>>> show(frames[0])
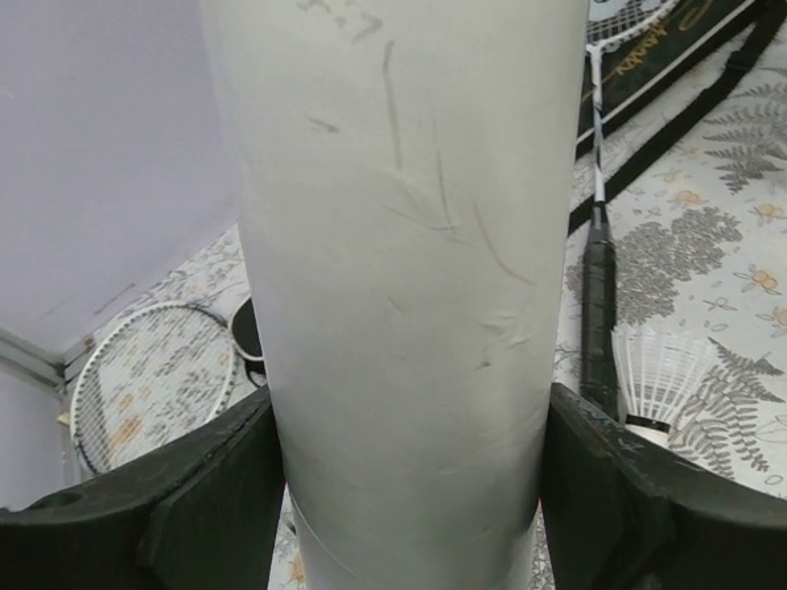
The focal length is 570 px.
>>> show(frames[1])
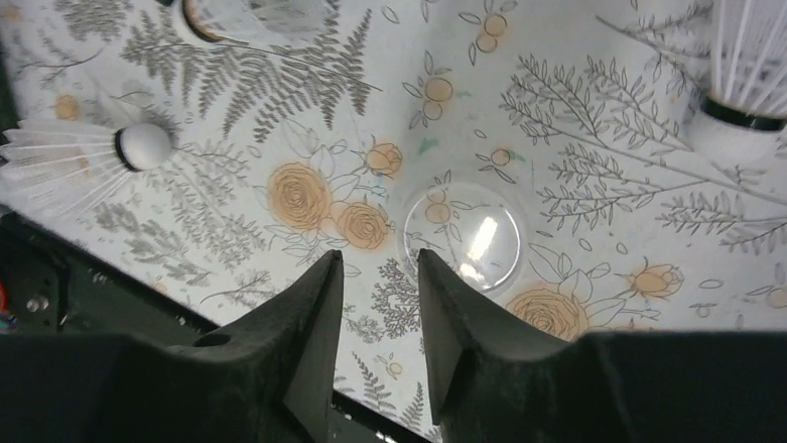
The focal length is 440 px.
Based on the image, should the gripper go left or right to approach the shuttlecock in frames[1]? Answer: left
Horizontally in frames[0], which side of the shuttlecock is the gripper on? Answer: left
